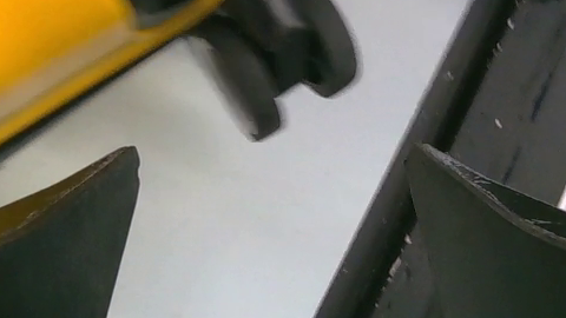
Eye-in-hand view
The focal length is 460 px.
how far away is the wheel at x=236, y=66 from the camera in this shot 6.7 inches
Okay, and how long is the wheel at x=236, y=66? 2.0 inches
